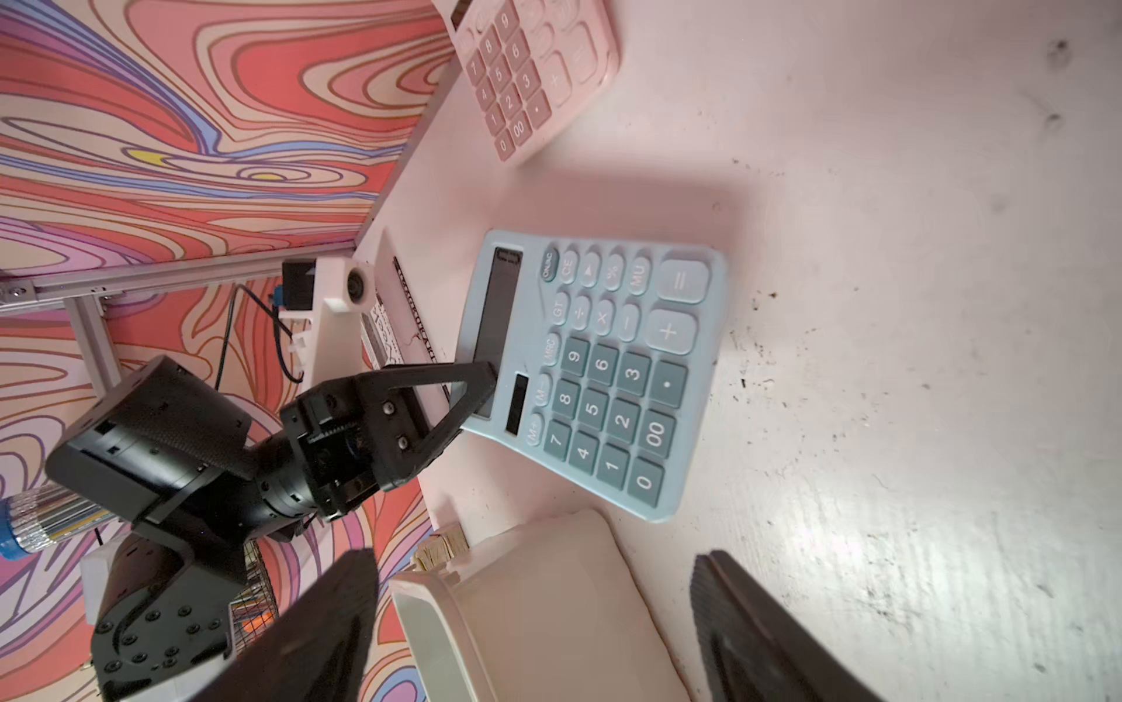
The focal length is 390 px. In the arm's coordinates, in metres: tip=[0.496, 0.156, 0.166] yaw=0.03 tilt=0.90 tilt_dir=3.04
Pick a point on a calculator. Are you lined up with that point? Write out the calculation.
Calculator: at (594, 320)
Where the gripper would land if lowered vertically: (797, 391)
Error right in the image ≈ -0.082 m
Error up in the image ≈ 0.022 m
Image right, in the arm's axes = (cos(yaw), sin(yaw)) = (cos(0.03), sin(0.03)) = (1.000, 0.030)
Image up, in the arm's axes = (-sin(yaw), cos(yaw)) = (-0.030, 1.000)
Move = error right * image right + error up * image up = -0.082 * (1.000, 0.030) + 0.022 * (-0.030, 1.000) = (-0.083, 0.020) m
Goal = tip + move = (0.496, 0.156) + (-0.083, 0.020) = (0.413, 0.176) m
Distance to move = sqrt((-0.083)^2 + 0.020^2) = 0.085 m
Lined up (within 0.02 m)? 0.085 >= 0.02, so no
